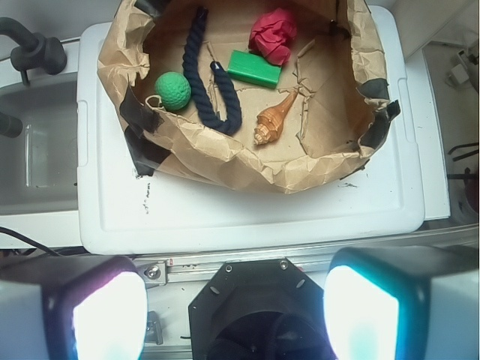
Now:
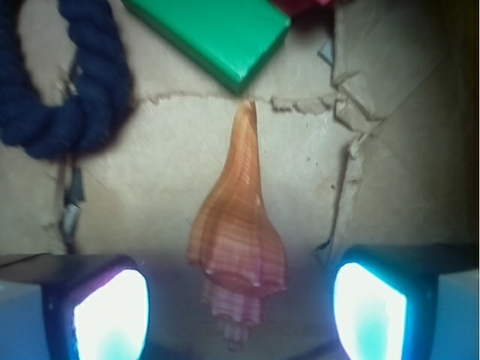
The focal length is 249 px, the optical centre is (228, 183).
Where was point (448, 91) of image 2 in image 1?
[338, 81]
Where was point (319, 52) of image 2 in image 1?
[293, 72]
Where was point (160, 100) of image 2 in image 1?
[242, 89]
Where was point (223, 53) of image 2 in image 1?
[264, 74]
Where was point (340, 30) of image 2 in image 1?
[298, 65]
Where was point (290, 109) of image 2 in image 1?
[284, 91]
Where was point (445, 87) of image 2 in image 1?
[337, 80]
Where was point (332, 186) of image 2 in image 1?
[300, 113]
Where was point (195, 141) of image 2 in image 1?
[255, 102]
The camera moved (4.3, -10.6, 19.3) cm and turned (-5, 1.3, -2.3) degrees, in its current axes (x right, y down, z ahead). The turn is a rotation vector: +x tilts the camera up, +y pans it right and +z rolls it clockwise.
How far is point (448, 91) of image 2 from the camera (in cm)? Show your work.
Match in image 1: (338, 81)
Lens distortion: too large to triangulate
Depth: about 9.1 cm
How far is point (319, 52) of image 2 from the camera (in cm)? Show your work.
Match in image 1: (293, 72)
Lens distortion: too large to triangulate
Depth: about 9.4 cm
